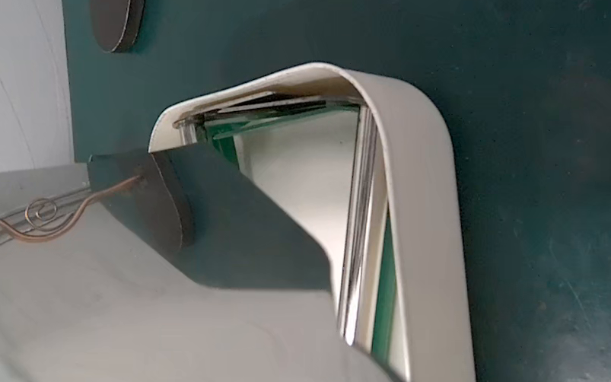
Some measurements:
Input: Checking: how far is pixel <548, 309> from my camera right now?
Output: 28.6 centimetres
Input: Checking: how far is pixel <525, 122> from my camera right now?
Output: 28.4 centimetres
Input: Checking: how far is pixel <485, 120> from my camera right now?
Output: 29.9 centimetres
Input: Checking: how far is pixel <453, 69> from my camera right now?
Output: 30.9 centimetres
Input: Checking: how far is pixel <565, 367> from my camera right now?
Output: 28.3 centimetres
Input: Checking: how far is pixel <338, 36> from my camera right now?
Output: 36.6 centimetres
